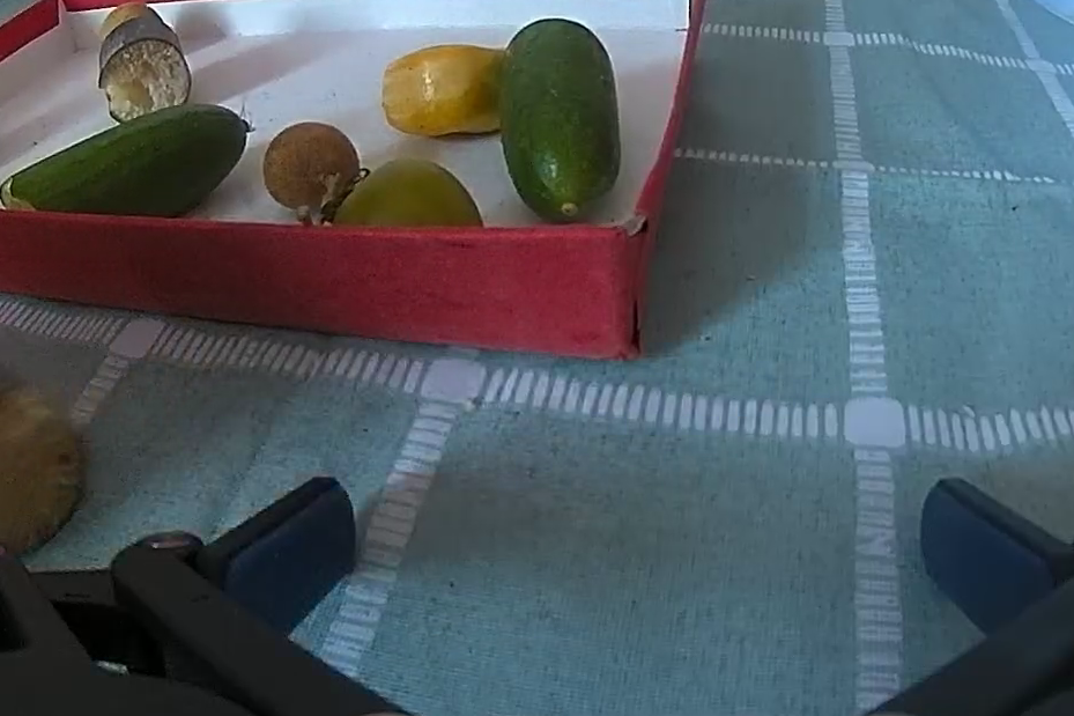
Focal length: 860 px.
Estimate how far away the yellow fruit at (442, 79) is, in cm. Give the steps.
Real size ~ 2.8 cm
Edges: (442, 45), (442, 135)
Size in the image = 135 - 45 = 90 px
Distance = focal length * real size / size in the image = 860 * 2.8 / 90 = 26.8 cm
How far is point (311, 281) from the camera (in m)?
0.18
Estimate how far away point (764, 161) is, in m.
0.26
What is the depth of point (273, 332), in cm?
19.5
